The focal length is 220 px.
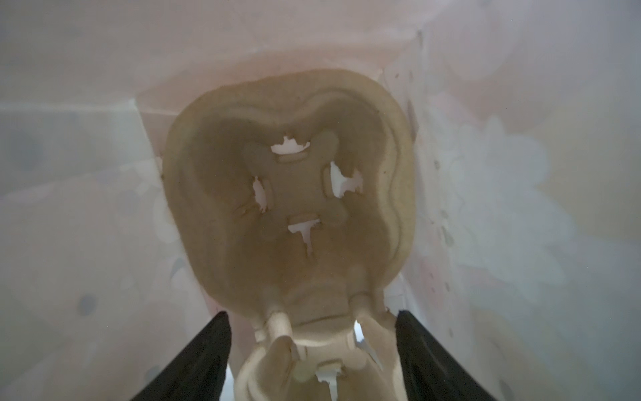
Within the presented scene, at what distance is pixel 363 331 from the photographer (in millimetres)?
116

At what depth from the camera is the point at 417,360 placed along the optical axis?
0.08m

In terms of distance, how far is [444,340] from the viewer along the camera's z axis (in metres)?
0.15

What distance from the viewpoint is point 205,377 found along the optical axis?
7.8 cm

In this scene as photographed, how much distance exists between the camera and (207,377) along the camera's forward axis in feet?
0.26

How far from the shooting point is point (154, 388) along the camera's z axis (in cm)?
6.2

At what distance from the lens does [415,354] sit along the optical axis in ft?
0.26

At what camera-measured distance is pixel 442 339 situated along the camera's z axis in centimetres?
15.4
